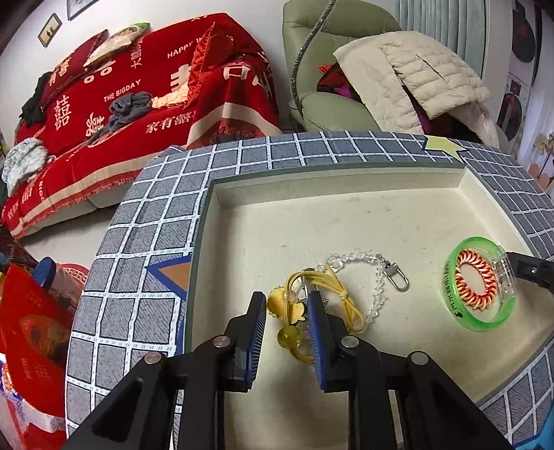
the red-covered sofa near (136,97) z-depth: 93 centimetres
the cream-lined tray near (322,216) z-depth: 20 centimetres
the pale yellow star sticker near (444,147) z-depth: 29 centimetres
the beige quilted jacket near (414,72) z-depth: 42 centimetres
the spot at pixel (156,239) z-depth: 20 centimetres
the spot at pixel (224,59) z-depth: 81 centimetres
